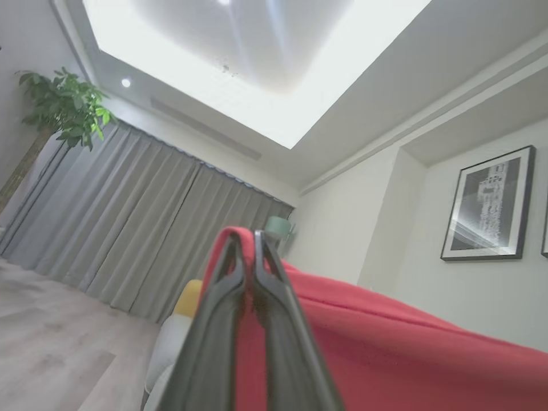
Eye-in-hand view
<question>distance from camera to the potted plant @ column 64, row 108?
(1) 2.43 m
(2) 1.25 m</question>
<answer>1</answer>
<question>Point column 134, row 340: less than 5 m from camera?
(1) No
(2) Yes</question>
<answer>2</answer>
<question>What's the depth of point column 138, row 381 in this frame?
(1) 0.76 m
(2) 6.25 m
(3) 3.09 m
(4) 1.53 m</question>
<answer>4</answer>
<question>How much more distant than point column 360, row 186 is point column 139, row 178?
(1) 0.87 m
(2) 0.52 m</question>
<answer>1</answer>
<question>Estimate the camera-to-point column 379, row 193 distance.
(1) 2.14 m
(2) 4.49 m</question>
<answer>1</answer>
